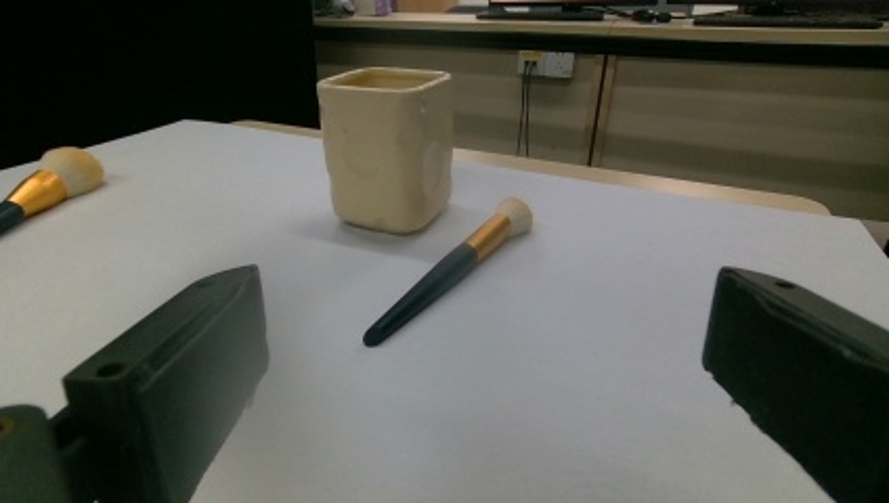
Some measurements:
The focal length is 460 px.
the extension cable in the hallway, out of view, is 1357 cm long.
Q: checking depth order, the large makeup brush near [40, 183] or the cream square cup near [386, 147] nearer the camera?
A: the cream square cup
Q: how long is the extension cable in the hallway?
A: 1357 cm
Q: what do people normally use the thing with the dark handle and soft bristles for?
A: it's normally used for putting on makeup like powder or foundation.
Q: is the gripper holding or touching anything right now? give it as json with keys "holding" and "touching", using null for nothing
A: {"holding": null, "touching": null}
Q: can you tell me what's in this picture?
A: a robot gripper's two dark fingers reach over a white table with a cream square cup and two makeup brushes on it, with a desk and keyboards in the background.
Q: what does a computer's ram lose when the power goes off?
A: it loses whatever data was stored in it, since ram is volatile memory.
